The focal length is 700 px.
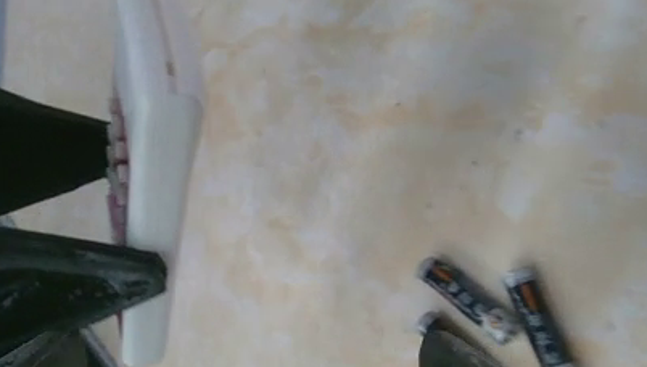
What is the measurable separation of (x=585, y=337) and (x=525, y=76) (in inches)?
3.35

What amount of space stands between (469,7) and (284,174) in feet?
0.392

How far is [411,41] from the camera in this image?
0.271m

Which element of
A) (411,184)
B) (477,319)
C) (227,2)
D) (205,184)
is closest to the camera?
(477,319)

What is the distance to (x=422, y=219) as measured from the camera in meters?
0.268

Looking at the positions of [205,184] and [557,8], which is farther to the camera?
[205,184]

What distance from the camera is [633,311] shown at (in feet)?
0.687

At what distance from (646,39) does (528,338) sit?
96 millimetres

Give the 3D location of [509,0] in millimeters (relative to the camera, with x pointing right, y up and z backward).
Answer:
(60, 59, -238)

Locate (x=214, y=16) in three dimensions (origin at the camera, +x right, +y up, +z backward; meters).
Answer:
(-0.058, 0.086, -0.369)

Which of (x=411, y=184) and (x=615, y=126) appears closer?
(x=615, y=126)

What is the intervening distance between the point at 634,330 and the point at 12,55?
22.84 inches

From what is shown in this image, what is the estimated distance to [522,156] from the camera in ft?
0.774

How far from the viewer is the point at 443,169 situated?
0.261 meters

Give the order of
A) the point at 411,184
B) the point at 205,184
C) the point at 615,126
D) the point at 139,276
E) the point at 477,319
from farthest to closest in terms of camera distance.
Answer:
the point at 205,184 > the point at 411,184 > the point at 477,319 > the point at 615,126 > the point at 139,276

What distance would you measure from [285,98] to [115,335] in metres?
0.255

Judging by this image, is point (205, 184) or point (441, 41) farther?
point (205, 184)

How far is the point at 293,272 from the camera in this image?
0.328 m

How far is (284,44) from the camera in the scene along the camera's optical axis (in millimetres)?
327

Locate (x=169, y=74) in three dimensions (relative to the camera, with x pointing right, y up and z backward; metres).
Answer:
(-0.037, 0.025, -0.165)

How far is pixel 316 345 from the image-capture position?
1.041ft

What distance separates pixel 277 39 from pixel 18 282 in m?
0.189

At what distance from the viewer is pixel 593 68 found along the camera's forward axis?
8.57 inches
